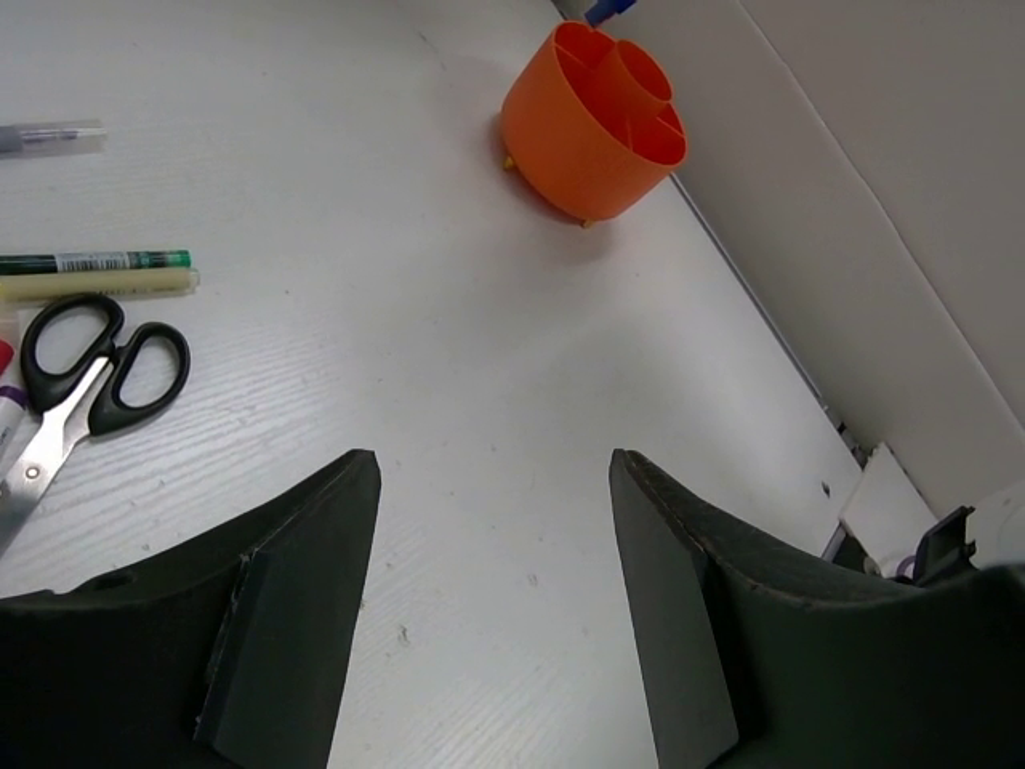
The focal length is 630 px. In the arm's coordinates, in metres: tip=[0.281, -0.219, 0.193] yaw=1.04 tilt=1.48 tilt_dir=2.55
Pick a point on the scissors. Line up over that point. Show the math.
Scissors: at (76, 409)
Going straight down, the gripper lands at: (271, 616)
Gap right in the picture ≈ -0.099 m
Gap up in the picture ≈ 0.073 m
Picture right, in the arm's axes = (cos(yaw), sin(yaw)) = (cos(1.04), sin(1.04)) = (0.506, 0.862)
Picture up, in the arm's axes = (-sin(yaw), cos(yaw)) = (-0.862, 0.506)
Move = gap right * picture right + gap up * picture up = -0.099 * (0.506, 0.862) + 0.073 * (-0.862, 0.506) = (-0.113, -0.048) m
Target = tip + move = (0.281, -0.219) + (-0.113, -0.048) = (0.168, -0.267) m
Length of the move = sqrt((-0.113)^2 + (-0.048)^2) = 0.123 m
Lined up before the move (within 0.02 m)? 0.123 >= 0.02, so no
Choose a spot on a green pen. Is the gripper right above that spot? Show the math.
Green pen: at (90, 260)
Going straight down, the gripper lands at: (271, 616)
Gap right in the picture ≈ -0.118 m
Gap up in the picture ≈ 0.143 m
Picture right, in the arm's axes = (cos(yaw), sin(yaw)) = (cos(1.04), sin(1.04)) = (0.506, 0.862)
Picture up, in the arm's axes = (-sin(yaw), cos(yaw)) = (-0.862, 0.506)
Move = gap right * picture right + gap up * picture up = -0.118 * (0.506, 0.862) + 0.143 * (-0.862, 0.506) = (-0.183, -0.029) m
Target = tip + move = (0.281, -0.219) + (-0.183, -0.029) = (0.098, -0.248) m
Length of the move = sqrt((-0.183)^2 + (-0.029)^2) = 0.185 m
Lined up (within 0.02 m)? 0.185 >= 0.02, so no
